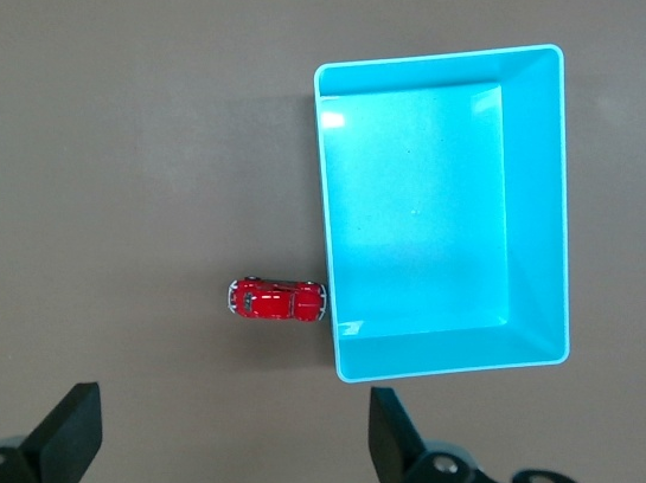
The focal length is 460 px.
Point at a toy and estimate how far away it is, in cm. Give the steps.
Location: (255, 297)
Opposite edges: (276, 319), (278, 280)
Apparent size = sqrt((278 - 276)^2 + (319 - 280)^2) = 39 px
Actual size: about 4.5 cm
Depth = focal length * actual size / apparent size = 460 * 4.5 / 39 = 53.1 cm
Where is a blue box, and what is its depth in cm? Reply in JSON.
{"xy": [445, 181], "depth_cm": 54.7}
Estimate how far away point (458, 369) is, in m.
0.468
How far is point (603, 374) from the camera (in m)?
0.570
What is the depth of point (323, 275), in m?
0.558
